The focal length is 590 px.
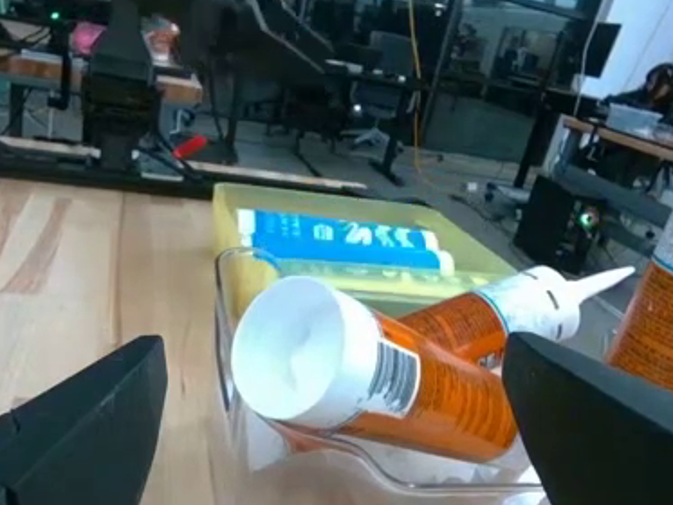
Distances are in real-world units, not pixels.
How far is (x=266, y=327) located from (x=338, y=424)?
40mm

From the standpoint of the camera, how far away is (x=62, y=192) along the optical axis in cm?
65.1

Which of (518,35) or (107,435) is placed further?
(518,35)

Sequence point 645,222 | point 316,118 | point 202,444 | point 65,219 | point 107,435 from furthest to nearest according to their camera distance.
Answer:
1. point 316,118
2. point 645,222
3. point 65,219
4. point 202,444
5. point 107,435

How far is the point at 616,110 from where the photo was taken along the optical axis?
142.69 inches

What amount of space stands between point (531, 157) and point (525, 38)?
0.973 metres

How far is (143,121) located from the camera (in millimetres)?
686

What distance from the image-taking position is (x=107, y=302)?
44.7cm

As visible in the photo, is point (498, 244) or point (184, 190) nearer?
point (184, 190)

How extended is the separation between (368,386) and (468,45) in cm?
520.3

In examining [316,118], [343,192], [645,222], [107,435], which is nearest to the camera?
[107,435]

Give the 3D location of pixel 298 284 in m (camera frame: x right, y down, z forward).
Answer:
(-0.013, 0.011, 0.197)

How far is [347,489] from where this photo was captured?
323mm

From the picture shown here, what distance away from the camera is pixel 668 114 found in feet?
11.508

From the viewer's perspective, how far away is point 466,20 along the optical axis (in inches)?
194.11

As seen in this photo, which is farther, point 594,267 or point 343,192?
point 594,267

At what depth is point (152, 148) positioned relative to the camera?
74.5 centimetres

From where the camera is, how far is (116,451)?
0.080 meters

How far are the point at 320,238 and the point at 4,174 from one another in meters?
0.388

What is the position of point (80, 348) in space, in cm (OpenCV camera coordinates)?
(-17.3, 6.5, 38.2)

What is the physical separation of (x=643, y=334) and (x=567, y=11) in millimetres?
5150

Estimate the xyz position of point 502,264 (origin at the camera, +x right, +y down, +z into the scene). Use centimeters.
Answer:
(15.1, 1.1, 55.2)

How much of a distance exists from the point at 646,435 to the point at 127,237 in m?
0.558
